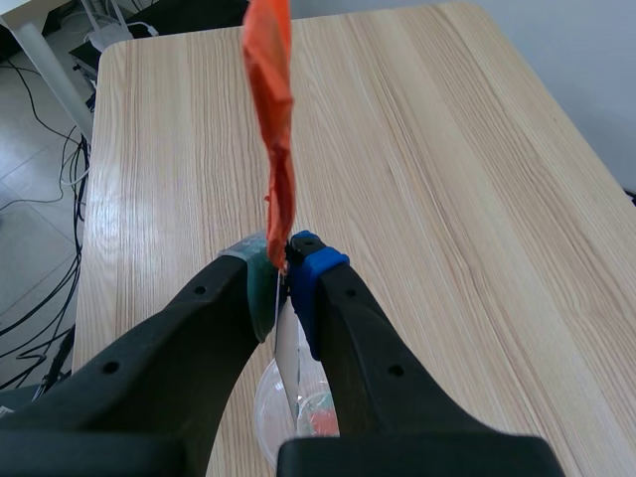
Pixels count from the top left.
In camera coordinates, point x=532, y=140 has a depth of 48.2 cm.
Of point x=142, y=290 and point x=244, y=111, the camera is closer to point x=142, y=290.
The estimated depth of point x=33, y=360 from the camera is 116.3 cm.
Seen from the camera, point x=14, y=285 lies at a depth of 128.1 cm.
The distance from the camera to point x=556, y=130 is 49.2 cm.
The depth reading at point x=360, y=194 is 43.8 cm.
